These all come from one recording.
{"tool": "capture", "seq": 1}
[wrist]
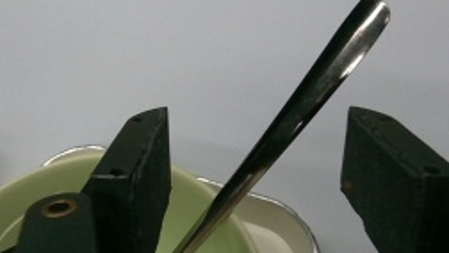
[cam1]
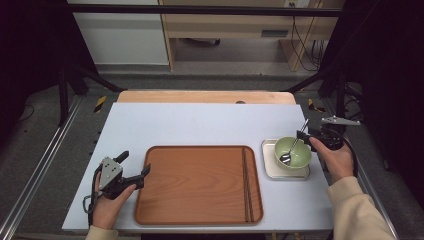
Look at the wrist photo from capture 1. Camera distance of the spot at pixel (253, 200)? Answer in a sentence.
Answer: The distance between the lens and the spot at pixel (253, 200) is 0.177 m.
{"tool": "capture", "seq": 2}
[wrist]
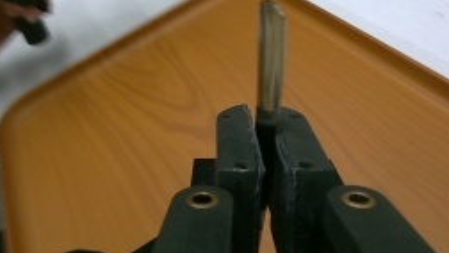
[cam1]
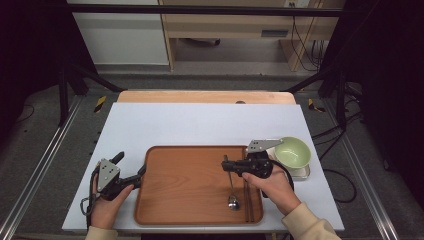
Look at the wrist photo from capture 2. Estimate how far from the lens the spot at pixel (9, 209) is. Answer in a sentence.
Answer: Relative to the camera, the spot at pixel (9, 209) sits at a depth of 0.261 m.
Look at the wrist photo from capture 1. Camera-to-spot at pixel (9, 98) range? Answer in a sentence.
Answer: The camera sees the spot at pixel (9, 98) at a depth of 0.261 m.
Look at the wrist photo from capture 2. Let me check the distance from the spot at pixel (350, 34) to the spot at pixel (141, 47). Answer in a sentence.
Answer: The real-world distance between the spot at pixel (350, 34) and the spot at pixel (141, 47) is approximately 0.183 m.
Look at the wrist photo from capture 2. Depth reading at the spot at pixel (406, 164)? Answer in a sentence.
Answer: Relative to the camera, the spot at pixel (406, 164) sits at a depth of 0.205 m.
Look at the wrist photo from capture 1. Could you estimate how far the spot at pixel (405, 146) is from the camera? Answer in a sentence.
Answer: From the lens, the spot at pixel (405, 146) is about 0.080 m away.
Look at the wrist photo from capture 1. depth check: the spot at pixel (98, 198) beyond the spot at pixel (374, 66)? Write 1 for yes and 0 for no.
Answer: 0
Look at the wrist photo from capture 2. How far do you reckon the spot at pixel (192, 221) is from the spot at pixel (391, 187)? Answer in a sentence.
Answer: The real-world distance between the spot at pixel (192, 221) and the spot at pixel (391, 187) is approximately 0.162 m.
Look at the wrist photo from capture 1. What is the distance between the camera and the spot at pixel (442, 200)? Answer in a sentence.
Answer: The spot at pixel (442, 200) has a depth from the camera of 0.070 m.
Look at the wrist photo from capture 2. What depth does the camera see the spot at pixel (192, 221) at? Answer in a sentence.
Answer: The spot at pixel (192, 221) appears at a camera distance of 0.066 m.
